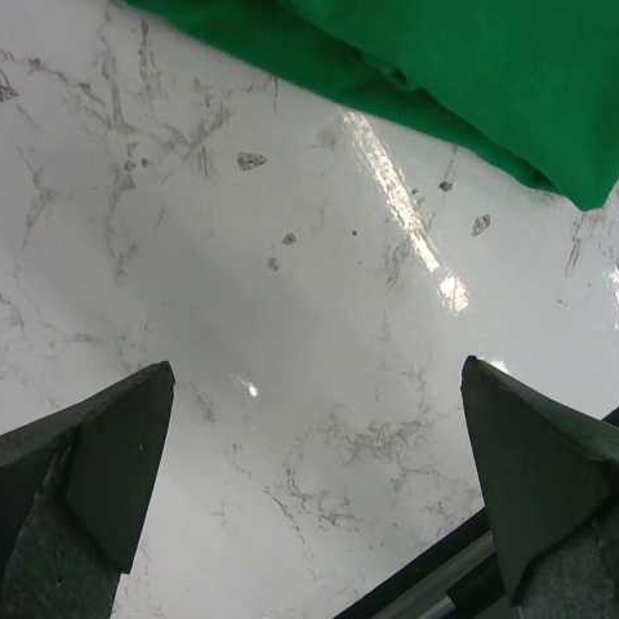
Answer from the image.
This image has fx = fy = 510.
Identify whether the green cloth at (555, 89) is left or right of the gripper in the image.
The green cloth at (555, 89)? right.
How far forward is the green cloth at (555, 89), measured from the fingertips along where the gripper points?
10.0 centimeters more.
